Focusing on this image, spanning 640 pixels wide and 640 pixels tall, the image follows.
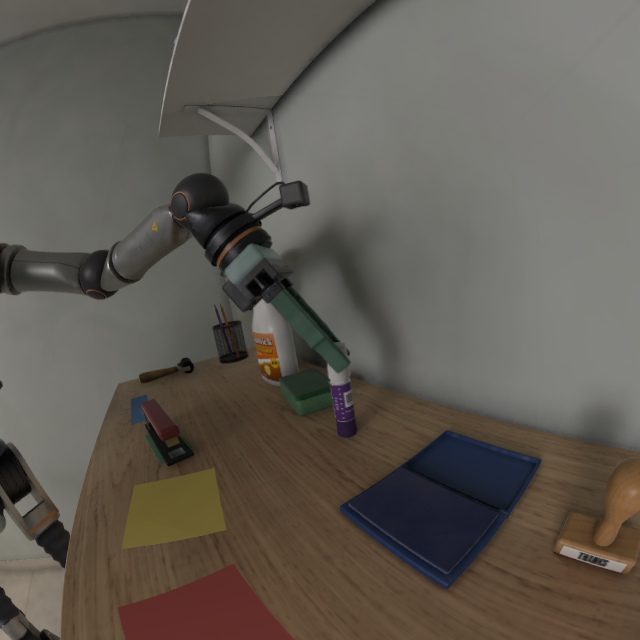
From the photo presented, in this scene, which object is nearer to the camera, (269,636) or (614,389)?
(269,636)

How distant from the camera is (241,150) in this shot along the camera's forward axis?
2.293 ft

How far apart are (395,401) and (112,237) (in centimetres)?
104.1

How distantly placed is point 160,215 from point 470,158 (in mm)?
338

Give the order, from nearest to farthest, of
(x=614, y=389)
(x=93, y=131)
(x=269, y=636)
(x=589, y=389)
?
(x=269, y=636) → (x=614, y=389) → (x=589, y=389) → (x=93, y=131)

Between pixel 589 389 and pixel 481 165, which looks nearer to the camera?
pixel 589 389

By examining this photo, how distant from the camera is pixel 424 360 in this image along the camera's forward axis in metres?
0.352

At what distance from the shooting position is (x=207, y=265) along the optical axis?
102.4cm

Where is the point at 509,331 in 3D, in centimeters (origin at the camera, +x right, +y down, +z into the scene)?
(19.0, 1.2, 24.5)

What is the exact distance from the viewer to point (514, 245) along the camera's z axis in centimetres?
22.2

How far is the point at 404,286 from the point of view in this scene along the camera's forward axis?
1.164 feet

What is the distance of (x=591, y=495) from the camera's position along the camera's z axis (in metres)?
0.119

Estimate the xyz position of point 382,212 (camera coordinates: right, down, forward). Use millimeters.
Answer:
(82, -141, 354)

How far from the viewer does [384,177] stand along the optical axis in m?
0.334

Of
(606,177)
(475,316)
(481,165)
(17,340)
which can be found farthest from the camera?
(17,340)

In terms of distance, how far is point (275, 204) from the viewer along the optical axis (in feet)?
0.880

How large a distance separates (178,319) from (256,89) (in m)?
0.813

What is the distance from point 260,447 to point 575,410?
0.344m

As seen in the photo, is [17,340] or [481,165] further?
[17,340]

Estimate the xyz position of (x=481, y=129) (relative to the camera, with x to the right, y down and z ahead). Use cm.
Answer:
(16.0, -18.8, 20.9)

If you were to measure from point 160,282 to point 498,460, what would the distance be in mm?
1072

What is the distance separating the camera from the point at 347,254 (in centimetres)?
43.5

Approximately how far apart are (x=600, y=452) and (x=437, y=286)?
256 mm
